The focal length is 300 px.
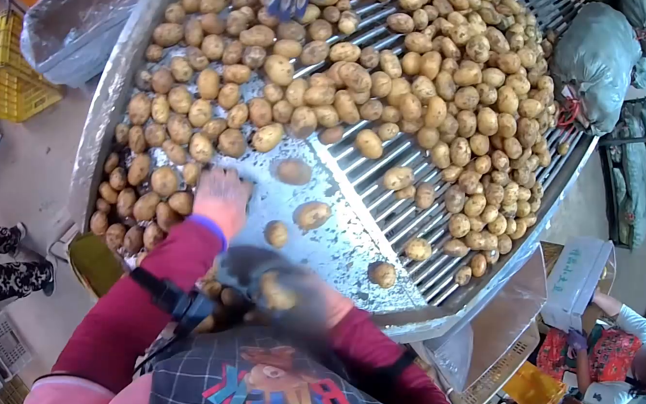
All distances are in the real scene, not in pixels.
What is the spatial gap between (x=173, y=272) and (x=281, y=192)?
25.0 cm

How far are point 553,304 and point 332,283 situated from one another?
1.169 m

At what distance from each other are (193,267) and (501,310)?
0.980 meters

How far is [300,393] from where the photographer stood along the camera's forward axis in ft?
0.779

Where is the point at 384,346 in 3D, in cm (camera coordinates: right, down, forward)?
(9.4, 21.4, 40.0)

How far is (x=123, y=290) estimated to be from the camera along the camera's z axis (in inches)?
11.11

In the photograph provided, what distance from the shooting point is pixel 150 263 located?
0.323 meters

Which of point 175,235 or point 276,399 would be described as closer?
point 276,399

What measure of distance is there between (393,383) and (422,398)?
0.047m

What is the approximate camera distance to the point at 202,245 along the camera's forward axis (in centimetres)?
36.0

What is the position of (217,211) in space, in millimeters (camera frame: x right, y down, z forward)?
(-147, 14, 399)

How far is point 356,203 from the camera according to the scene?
0.553m

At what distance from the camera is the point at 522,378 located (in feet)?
4.403

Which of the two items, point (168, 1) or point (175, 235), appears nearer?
point (175, 235)

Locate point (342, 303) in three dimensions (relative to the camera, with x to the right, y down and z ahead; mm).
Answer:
(30, 153, 435)

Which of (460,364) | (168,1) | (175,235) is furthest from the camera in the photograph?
(460,364)

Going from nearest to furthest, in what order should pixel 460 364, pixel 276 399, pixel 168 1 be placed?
pixel 276 399
pixel 168 1
pixel 460 364

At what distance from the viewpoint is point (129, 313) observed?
27.7cm

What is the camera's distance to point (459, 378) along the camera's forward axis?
603 mm

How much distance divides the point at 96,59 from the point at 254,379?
0.904 meters

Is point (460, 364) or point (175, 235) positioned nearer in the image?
point (175, 235)

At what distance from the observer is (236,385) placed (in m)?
0.234

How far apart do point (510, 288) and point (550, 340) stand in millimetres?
782
